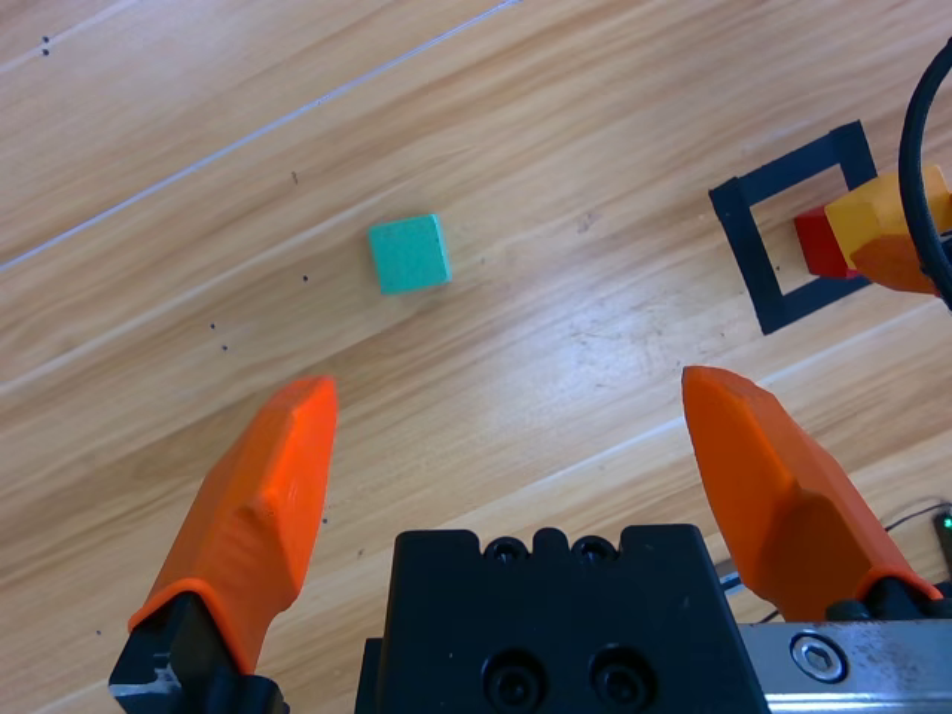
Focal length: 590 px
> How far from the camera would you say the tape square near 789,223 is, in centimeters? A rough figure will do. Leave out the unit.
37
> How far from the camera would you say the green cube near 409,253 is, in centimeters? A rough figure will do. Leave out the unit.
33
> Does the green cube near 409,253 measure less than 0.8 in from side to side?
nope
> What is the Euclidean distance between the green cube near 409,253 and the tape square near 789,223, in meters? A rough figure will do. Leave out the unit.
0.24
